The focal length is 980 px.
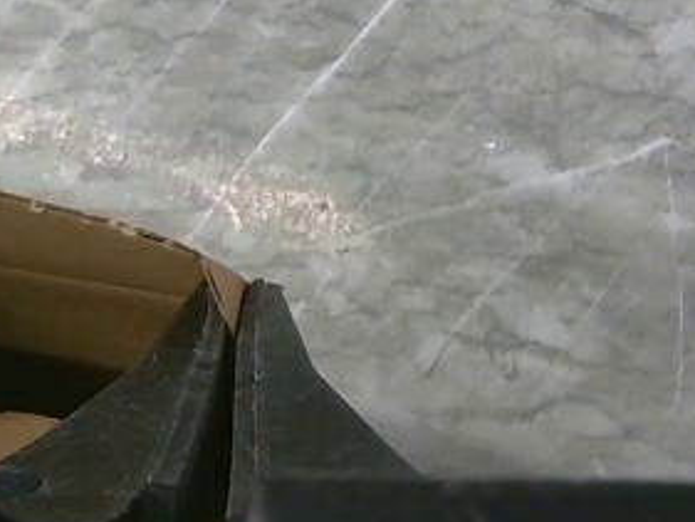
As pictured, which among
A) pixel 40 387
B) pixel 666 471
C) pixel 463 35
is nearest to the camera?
pixel 40 387

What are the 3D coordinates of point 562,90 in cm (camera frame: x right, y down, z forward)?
(5.8, -4.7, 26.7)

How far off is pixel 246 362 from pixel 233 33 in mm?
193

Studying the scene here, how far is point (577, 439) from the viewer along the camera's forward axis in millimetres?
254

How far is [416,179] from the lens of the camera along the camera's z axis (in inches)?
10.62

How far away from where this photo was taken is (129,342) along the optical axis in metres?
0.192

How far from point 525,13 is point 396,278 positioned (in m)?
0.082

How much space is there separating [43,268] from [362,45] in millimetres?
138

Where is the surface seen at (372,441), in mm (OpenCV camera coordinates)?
(2, 16, 89)

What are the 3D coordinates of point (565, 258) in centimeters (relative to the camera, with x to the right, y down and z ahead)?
(5.7, -0.1, 26.1)

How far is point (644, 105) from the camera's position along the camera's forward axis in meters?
0.263

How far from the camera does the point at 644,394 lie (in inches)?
9.99

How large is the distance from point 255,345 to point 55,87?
0.203 metres

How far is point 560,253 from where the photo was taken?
0.261 meters

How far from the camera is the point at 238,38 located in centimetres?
28.3

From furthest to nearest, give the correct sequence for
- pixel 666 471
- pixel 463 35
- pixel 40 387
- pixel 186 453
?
1. pixel 463 35
2. pixel 666 471
3. pixel 40 387
4. pixel 186 453

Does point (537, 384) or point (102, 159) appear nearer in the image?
point (537, 384)

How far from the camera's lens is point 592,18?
0.268m

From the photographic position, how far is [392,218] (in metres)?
0.269

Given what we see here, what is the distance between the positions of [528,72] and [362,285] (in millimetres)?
74

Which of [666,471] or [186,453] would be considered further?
[666,471]

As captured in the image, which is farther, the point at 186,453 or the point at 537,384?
the point at 537,384

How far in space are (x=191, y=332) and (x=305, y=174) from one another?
6.29 inches
